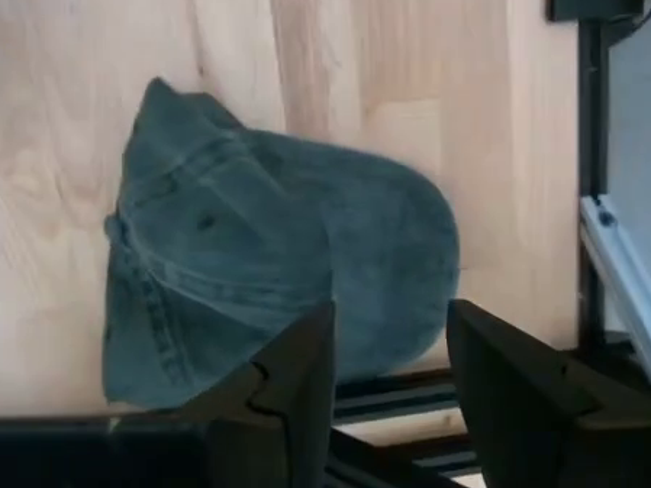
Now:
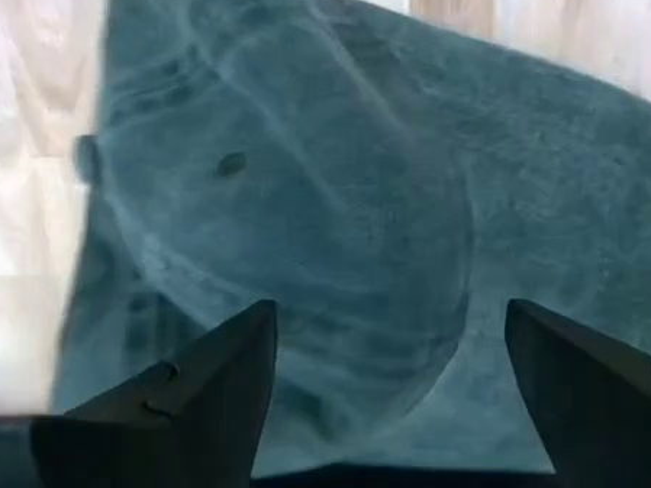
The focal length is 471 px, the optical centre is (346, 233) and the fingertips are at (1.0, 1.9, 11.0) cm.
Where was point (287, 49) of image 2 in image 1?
[237, 171]
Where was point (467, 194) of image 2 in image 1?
[323, 222]
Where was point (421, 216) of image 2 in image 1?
[306, 236]
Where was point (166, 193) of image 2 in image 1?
[175, 239]
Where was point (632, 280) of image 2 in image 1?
[407, 253]
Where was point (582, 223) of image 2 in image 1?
[381, 230]
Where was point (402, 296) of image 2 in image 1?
[300, 273]
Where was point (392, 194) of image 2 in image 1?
[290, 226]
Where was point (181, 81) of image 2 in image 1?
[173, 182]
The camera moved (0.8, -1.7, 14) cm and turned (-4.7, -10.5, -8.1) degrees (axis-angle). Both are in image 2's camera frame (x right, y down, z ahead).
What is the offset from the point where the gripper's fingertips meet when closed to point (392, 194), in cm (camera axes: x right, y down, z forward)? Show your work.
In image 1: (290, 226)
Lens distortion: small, but the parallax is too slight for a reliable depth
Depth: about 15.0 cm
Right of the camera = (x - centre x) * depth / focal length = (392 - 346) * 15.0 / 471 = 1.5 cm
Down from the camera = (y - centre y) * depth / focal length = (194 - 233) * 15.0 / 471 = -1.2 cm
Offset = (right, down, depth) - fingertips = (1.5, -1.2, 15.0) - (1.0, 1.9, 11.0) = (0.5, -3.1, 4.0) cm
Between the fingers? no
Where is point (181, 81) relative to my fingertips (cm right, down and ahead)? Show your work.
In image 1: (173, 182)
Lens distortion: small
With the camera's turn undone = (173, 182) rotated by (4.7, 10.5, 8.1) degrees = (275, 129)
Disparity in x = 275 - 181 = 94 px
Pixels from centre = 275 - 346 = -71 px
Depth = (focal length * move right - pixels from centre * move ahead) / disparity = (471 * 0.8 - (-71) * 14) / 94 = (376.8 - (-994)) / 94 = 1370.8 / 94 = 14.6 cm
Right of the camera = (x - centre x) * depth / focal length = (181 - 346) * 14.6 / 471 = -5.1 cm
Down from the camera = (y - centre y) * depth / focal length = (81 - 233) * 14.6 / 471 = -4.7 cm
Offset = (right, down, depth) - fingertips = (-5.1, -4.7, 14.6) - (1.0, 1.9, 11.0) = (-6.1, -6.6, 3.6) cm
Between the fingers? no
